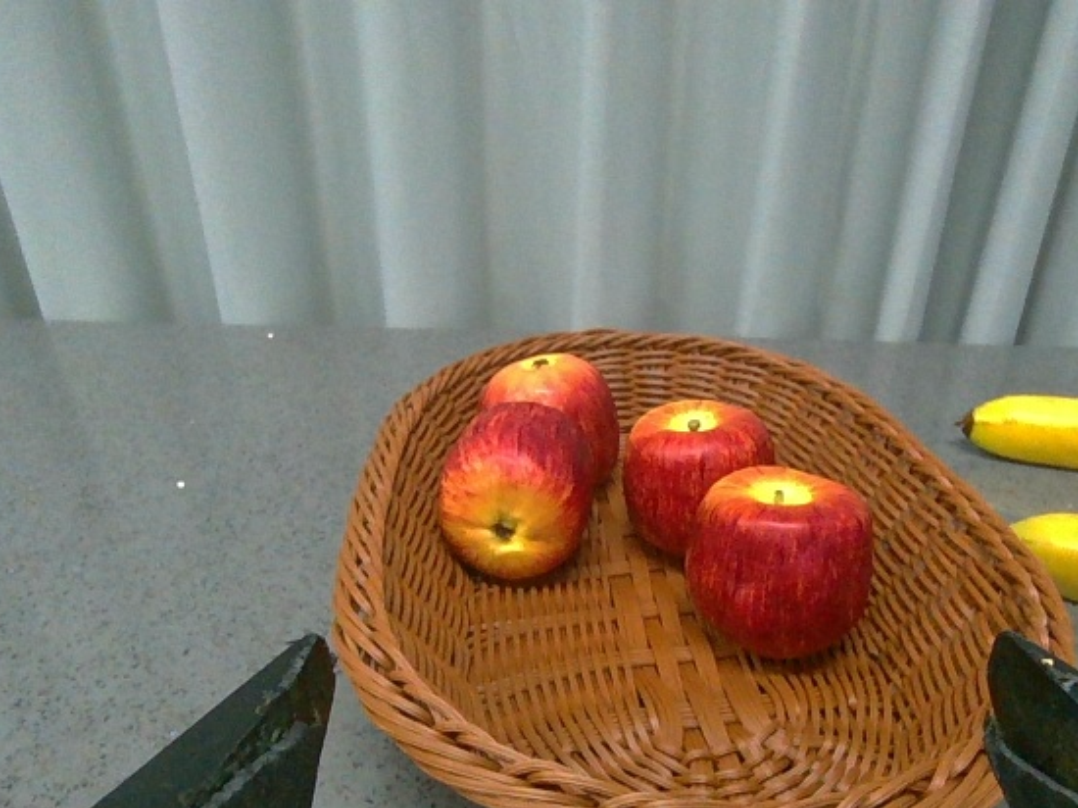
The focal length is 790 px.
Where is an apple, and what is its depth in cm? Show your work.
Location: (779, 557)
Edge pixels: (757, 654), (803, 471)
Size in the image = sqrt((803 - 757)^2 + (654 - 471)^2) = 189 px
True size ≈ 7.1 cm
Depth = focal length * true size / size in the image = 790 * 7.1 / 189 = 29.7 cm
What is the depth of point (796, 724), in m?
0.277
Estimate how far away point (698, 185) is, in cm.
64.5
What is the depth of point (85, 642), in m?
0.322
